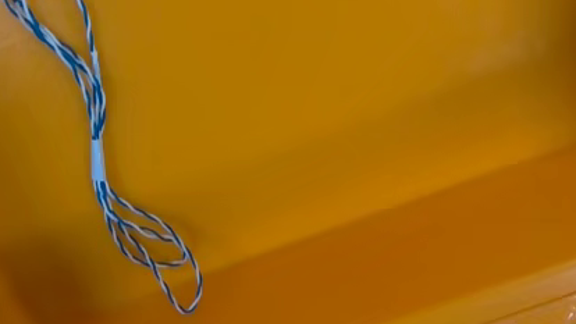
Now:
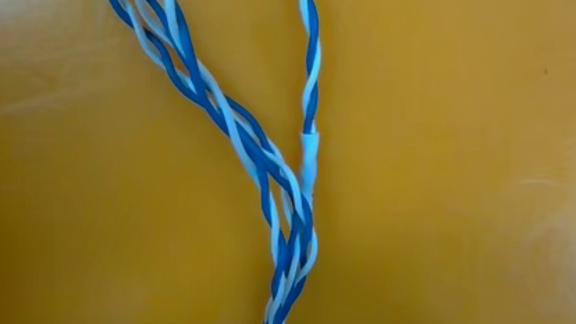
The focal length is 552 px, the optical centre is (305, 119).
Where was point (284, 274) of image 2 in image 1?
[92, 107]
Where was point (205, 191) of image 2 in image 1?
[58, 80]
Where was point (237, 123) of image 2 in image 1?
[62, 49]
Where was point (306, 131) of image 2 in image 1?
[91, 50]
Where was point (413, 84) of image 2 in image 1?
[129, 28]
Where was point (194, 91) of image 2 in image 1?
[44, 39]
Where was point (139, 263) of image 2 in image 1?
[37, 115]
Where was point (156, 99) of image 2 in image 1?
[32, 44]
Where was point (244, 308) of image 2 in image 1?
[84, 130]
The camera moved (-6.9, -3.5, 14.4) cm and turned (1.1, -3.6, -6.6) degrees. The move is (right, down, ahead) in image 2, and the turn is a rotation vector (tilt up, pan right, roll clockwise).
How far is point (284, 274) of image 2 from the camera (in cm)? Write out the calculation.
In image 1: (92, 107)
Lens distortion: small
With the camera's turn undone = (92, 107) rotated by (-1.1, 3.6, 6.6) degrees = (133, 96)
Parallax in y = 96 − 274 = -178 px
Pixels from centre = 96 − 119 = -23 px
Depth = (focal length × move down − pixels from centre × move ahead) / parallax = (552 × (-3.5) − (-23) × 14.4) / (-178) = (-1932 − (-331.2)) / (-178) = -1600.8 / (-178) = 9.0 cm
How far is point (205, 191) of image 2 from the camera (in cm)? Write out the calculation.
In image 1: (58, 80)
Lens distortion: small
With the camera's turn undone = (58, 80) rotated by (-1.1, 3.6, 6.6) degrees = (104, 66)
Parallax in y = 66 − 191 = -125 px
Pixels from centre = 66 − 119 = -53 px
Depth = (focal length × move down − pixels from centre × move ahead) / parallax = (552 × (-3.5) − (-53) × 14.4) / (-125) = (-1932 − (-763.2)) / (-125) = -1168.8 / (-125) = 9.4 cm
